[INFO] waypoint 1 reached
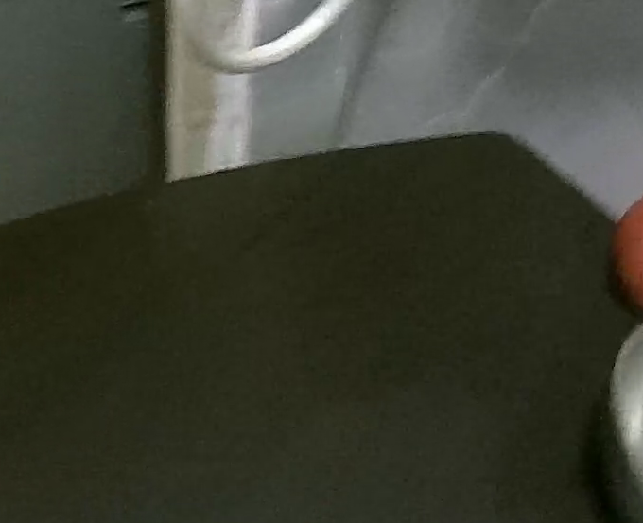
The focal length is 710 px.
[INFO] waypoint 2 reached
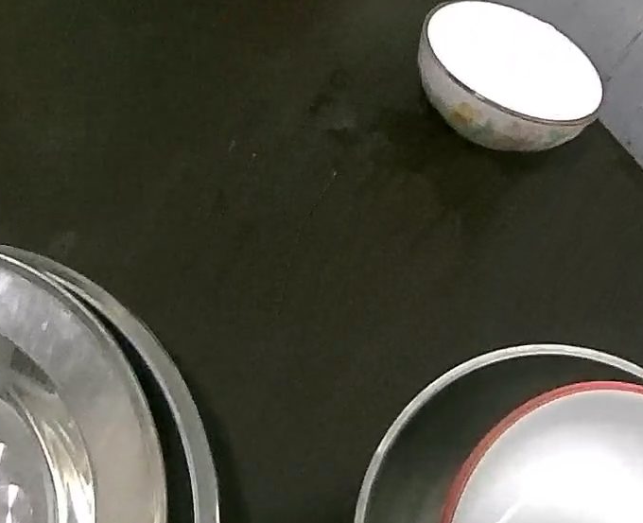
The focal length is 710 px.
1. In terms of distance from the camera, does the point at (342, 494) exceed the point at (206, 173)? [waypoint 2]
No
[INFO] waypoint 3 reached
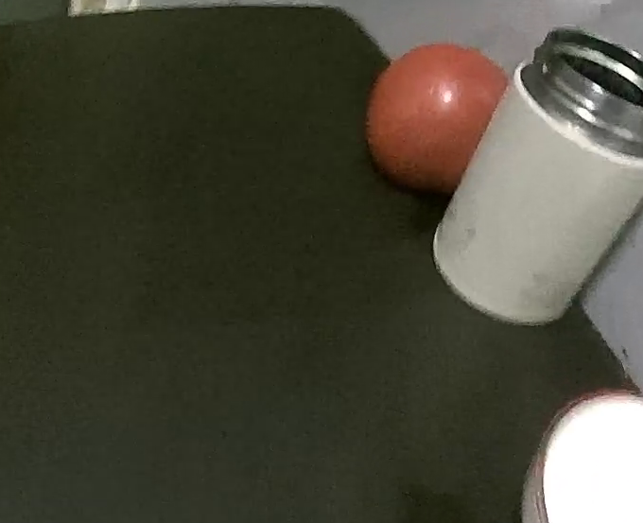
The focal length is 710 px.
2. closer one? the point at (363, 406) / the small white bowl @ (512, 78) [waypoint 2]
That's the point at (363, 406).
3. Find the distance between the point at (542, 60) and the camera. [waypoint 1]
Close to 44.5 cm.
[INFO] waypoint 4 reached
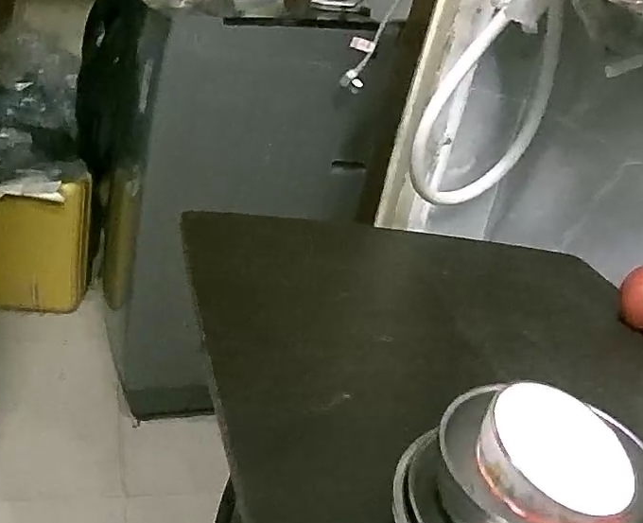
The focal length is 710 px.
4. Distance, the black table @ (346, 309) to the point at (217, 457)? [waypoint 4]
Roughly 100.3 cm.
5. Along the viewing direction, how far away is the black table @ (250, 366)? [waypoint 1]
I'd estimate 28.1 cm.
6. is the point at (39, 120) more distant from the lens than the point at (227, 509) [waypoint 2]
Yes
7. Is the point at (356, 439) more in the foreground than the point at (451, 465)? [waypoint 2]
No
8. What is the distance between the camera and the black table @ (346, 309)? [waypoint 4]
The depth is 56.9 cm.
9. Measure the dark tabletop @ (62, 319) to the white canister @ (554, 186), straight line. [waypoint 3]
Estimated: 17.8 cm.
